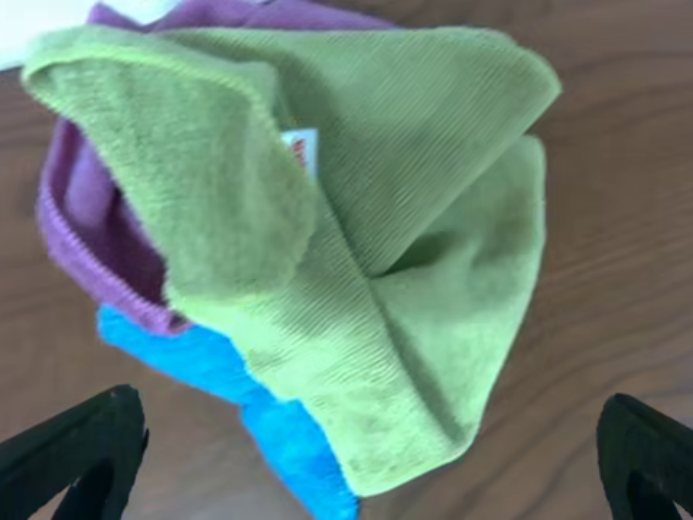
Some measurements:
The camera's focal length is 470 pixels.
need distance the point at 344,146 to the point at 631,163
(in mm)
The direct distance between the point at 344,146 and the point at 631,163 works out to 203 millimetres.

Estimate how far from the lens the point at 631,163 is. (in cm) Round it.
The range from the camera to the point at 631,163 is 28 centimetres.

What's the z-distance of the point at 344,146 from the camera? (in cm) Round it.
The point at 344,146 has a depth from the camera of 18 centimetres.

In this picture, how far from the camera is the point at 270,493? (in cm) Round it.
In this image, the depth of the point at 270,493 is roughly 24 centimetres.

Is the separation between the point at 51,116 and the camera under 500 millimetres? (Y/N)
Y

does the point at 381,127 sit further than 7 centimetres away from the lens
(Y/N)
Y

